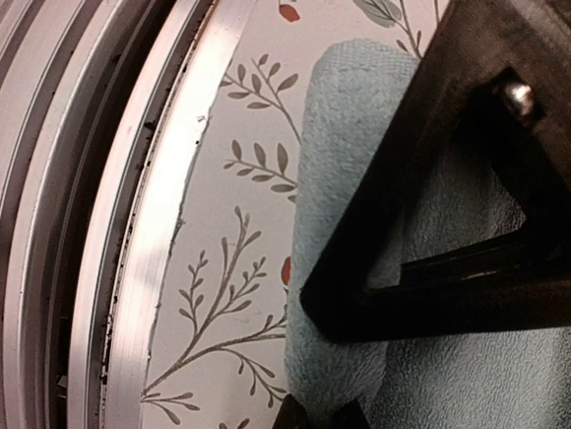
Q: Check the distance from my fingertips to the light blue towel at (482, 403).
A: Around 6 cm.
